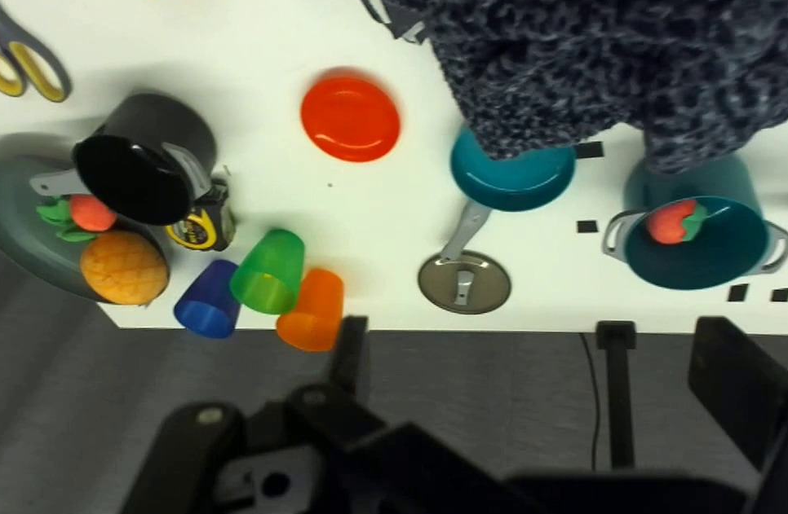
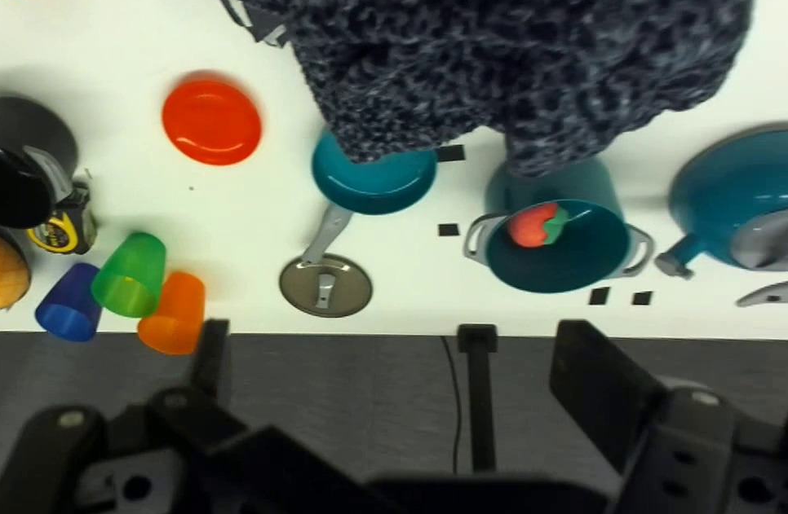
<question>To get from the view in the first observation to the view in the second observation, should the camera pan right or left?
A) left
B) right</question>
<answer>B</answer>
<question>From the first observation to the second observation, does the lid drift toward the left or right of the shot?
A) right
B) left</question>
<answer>B</answer>
